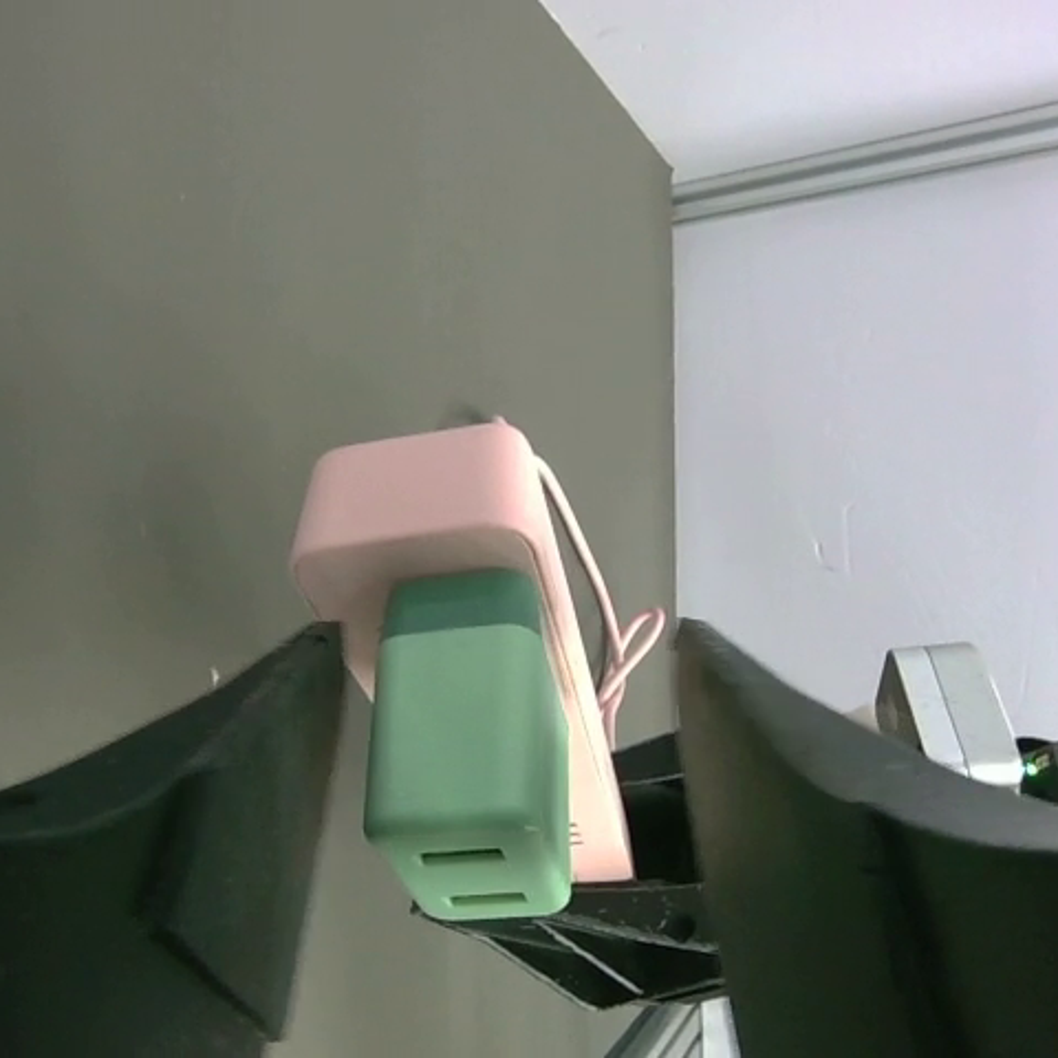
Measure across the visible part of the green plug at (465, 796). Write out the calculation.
Physical span ≈ 5.5 cm
Edge pixels: (461, 574), (468, 918)
Span in pixels = √((468 − 461)² + (918 − 574)²) = 344 px
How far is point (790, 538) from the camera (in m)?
0.762
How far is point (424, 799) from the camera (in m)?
0.120
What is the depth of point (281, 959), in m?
0.108
